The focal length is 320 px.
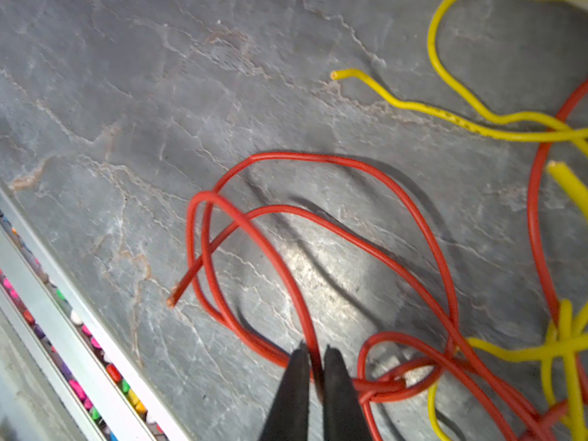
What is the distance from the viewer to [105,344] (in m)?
0.207

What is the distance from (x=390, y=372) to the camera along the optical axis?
0.135 m

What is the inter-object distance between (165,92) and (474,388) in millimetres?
188

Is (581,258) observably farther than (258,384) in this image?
No

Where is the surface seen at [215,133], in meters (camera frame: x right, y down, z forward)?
(-0.039, -0.042, 0.162)

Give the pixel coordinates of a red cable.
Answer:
(346, 160)

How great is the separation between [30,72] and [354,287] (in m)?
0.242

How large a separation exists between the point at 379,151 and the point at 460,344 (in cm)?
7.4

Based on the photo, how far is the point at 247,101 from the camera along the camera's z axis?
153 millimetres

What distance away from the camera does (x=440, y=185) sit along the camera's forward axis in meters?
0.123

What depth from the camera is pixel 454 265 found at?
0.408 ft

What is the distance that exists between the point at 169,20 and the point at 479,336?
20.2 centimetres

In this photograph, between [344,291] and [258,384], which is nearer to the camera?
[344,291]

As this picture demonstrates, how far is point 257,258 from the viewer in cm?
15.9

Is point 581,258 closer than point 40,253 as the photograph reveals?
Yes

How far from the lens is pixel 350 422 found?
0.066 m

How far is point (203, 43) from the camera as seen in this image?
160mm

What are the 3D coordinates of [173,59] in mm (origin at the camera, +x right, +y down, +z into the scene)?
(-64, -81, 169)
